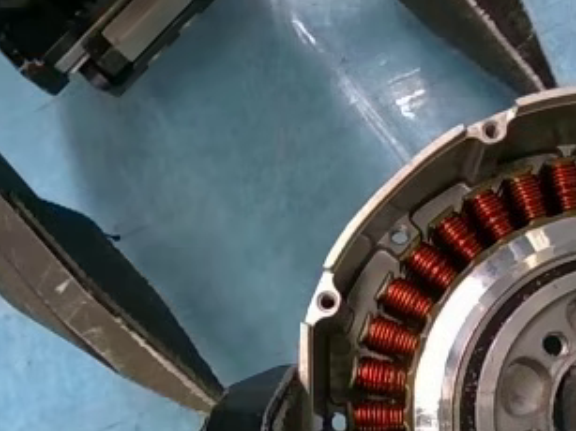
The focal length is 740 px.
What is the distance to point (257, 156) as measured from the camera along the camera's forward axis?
0.17m

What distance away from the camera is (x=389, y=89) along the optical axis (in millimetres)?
168

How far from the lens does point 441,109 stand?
0.16 metres

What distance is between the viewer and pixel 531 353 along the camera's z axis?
0.10m

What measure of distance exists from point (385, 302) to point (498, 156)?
2.9cm

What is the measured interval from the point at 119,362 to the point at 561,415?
0.07 meters

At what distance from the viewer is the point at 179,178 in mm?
182

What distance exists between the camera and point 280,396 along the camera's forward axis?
9.1 cm

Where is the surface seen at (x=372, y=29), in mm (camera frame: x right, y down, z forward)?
(20, -42, 174)

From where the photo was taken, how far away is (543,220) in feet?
0.36

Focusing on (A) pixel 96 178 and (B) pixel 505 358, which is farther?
(A) pixel 96 178

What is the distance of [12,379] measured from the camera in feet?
0.60

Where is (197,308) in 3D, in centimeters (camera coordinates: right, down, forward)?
(-2.0, 2.1, 16.9)

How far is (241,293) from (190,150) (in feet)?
0.13

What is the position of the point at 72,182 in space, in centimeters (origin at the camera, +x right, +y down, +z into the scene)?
(-5.4, -0.8, 19.4)

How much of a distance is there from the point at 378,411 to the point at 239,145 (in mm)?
86

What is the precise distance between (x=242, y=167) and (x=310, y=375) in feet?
0.25

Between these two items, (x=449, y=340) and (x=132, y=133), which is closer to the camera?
(x=449, y=340)

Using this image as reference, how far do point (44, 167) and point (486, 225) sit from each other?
12.7 cm

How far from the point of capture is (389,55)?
0.17 m

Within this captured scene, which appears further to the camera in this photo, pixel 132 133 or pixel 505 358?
pixel 132 133
